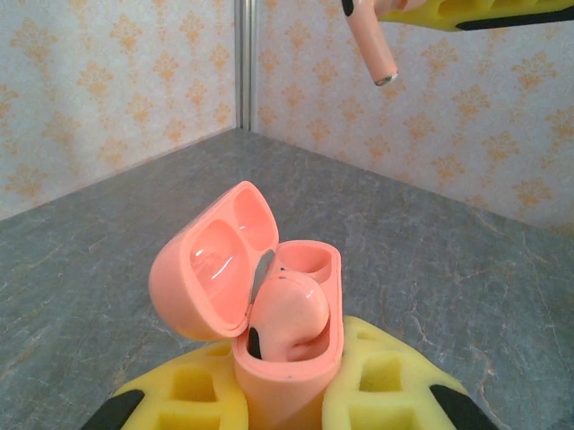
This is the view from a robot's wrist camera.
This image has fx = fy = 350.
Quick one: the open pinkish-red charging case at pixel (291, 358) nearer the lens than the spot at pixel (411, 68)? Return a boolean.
true

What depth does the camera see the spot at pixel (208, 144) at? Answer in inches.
I'd estimate 30.1 inches.

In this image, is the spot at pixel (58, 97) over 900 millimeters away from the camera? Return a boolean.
false

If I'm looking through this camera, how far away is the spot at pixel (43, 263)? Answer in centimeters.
The spot at pixel (43, 263) sits about 43.7 centimeters away.

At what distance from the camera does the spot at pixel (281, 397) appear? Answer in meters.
About 0.060 meters.

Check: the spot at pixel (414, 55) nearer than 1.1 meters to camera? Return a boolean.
true

